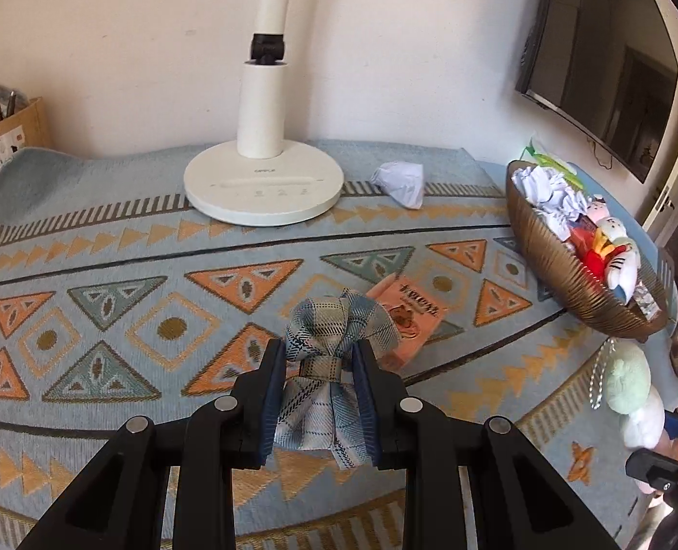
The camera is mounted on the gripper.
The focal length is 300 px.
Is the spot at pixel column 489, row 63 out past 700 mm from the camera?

Nope

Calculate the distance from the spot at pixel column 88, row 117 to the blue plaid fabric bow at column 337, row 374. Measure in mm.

388 mm

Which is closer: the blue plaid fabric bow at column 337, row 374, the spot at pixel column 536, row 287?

The blue plaid fabric bow at column 337, row 374

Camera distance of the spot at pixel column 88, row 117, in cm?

22.1 cm

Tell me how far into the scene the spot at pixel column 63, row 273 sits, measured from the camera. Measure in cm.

15.9 cm

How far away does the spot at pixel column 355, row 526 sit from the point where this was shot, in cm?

10.5 cm

